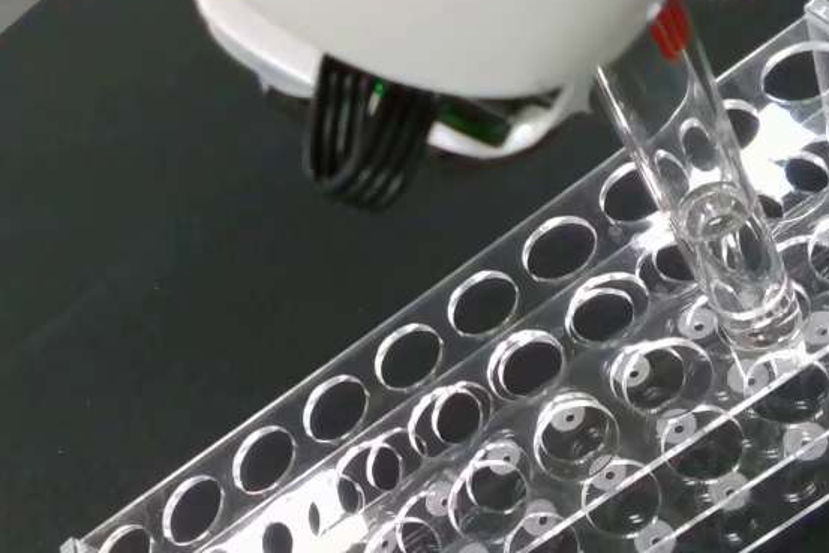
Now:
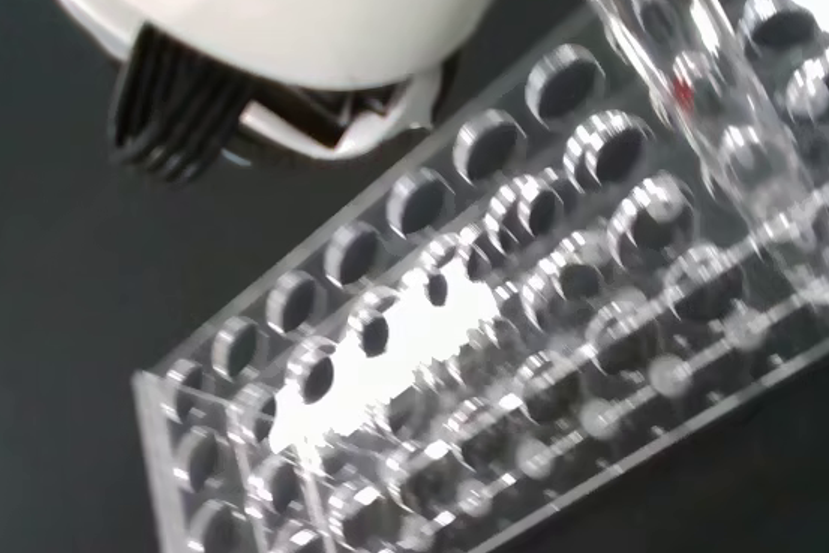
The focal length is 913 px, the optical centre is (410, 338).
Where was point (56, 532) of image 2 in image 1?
out of view
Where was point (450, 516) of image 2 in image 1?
out of view
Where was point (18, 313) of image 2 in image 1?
out of view
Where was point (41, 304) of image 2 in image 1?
out of view
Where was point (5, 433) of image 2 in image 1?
out of view
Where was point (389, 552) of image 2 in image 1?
out of view
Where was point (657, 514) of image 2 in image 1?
out of view
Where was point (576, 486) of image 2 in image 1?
out of view
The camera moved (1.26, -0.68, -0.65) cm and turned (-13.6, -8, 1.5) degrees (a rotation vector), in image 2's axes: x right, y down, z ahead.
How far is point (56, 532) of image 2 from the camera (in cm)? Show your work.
In image 1: out of view, so can't triangulate
Depth: about 40.7 cm
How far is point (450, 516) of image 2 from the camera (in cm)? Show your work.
In image 1: out of view, so can't triangulate
Depth: about 28.8 cm
